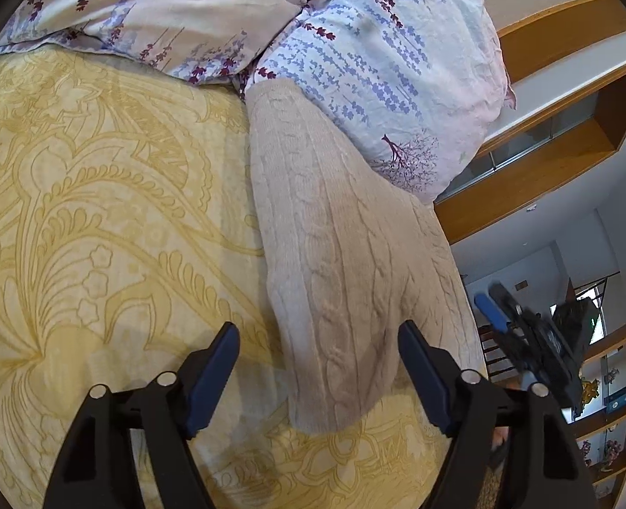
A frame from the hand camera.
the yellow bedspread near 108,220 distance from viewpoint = 96 mm.
